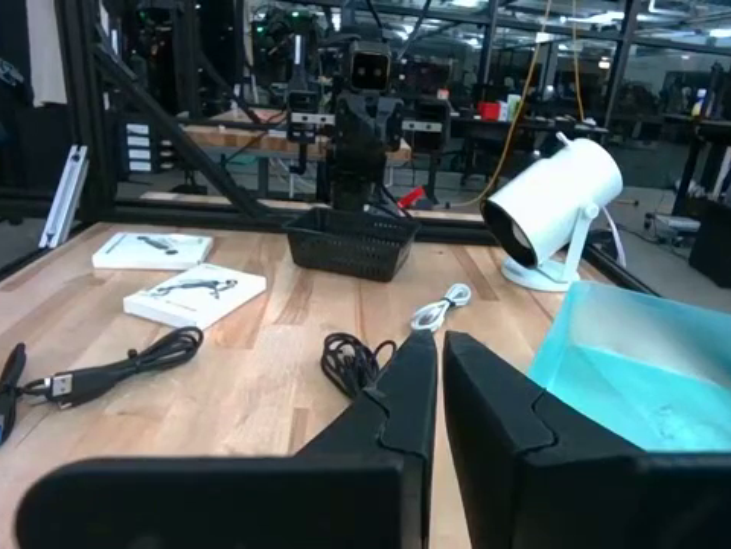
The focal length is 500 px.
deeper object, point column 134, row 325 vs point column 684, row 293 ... point column 684, row 293
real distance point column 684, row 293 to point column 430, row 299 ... 9.3 feet
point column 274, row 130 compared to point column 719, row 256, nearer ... point column 274, row 130
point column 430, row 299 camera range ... 1.9 feet
